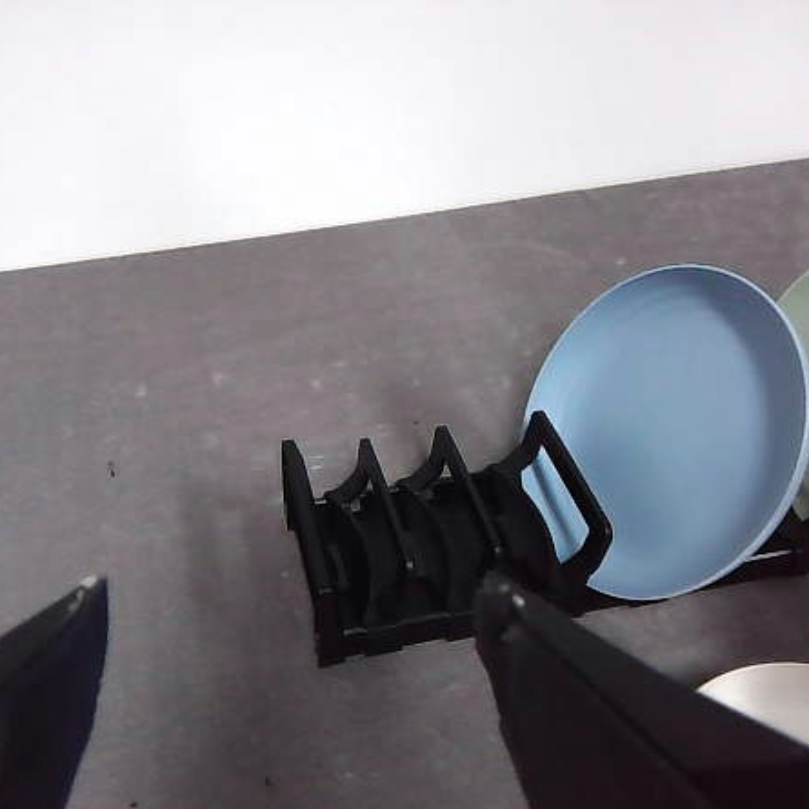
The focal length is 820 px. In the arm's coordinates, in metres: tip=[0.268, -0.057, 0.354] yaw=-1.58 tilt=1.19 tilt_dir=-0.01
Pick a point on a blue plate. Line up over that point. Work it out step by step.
Blue plate: pixel (671, 428)
Where the gripper would land: below the picture
Offset right in the picture ≈ 0.224 m
Offset up in the picture ≈ 0.292 m
Picture right, in the arm's axes = (cos(yaw), sin(yaw)) = (cos(-1.58), sin(-1.58)) = (-0.009, -1.000)
Picture up, in the arm's axes = (-sin(yaw), cos(yaw)) = (1.000, -0.009)
Move = offset right × picture right + offset up × picture up = 0.224 × (-0.009, -1.000) + 0.292 × (1.000, -0.009) = (0.290, -0.227) m
Goal = tip + move = (0.268, -0.057) + (0.290, -0.227) = (0.558, -0.284) m
Distance to move = √(0.290² + (-0.227)²) = 0.368 m
Lined up to begin with (within 0.02 m)? 0.368 ≥ 0.02, so no
